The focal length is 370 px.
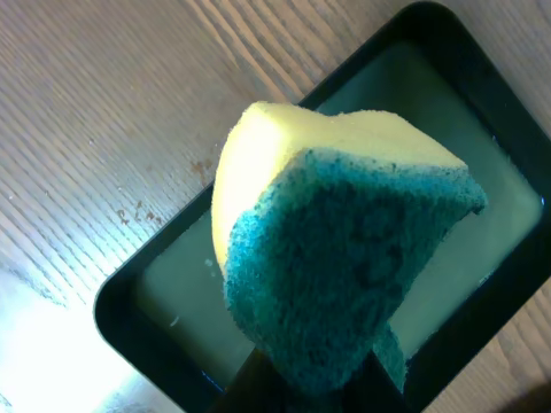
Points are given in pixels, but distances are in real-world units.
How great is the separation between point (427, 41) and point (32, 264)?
0.287 m

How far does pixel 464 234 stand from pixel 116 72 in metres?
0.254

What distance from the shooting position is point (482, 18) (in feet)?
0.826

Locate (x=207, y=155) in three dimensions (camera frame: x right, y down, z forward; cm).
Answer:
(-4.3, -3.3, 24.4)

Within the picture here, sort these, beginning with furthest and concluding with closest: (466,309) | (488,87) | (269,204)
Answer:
1. (466,309)
2. (488,87)
3. (269,204)

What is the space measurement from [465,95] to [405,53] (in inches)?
2.00

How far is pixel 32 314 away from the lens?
24.3 cm

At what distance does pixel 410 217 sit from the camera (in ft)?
0.199

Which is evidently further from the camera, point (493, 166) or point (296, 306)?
point (493, 166)

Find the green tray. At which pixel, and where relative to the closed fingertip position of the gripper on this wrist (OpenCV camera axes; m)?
[494,218], offset (0.149, -0.025, 0.159)

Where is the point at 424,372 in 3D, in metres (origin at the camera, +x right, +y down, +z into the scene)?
(0.100, 0.112, 0.241)

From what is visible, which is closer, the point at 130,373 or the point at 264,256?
the point at 264,256

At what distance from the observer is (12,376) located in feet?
0.801

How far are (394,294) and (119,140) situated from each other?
0.717ft

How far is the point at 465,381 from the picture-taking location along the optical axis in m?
0.263

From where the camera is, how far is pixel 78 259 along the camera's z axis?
243 mm

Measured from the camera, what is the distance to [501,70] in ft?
0.834

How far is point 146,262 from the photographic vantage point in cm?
23.0
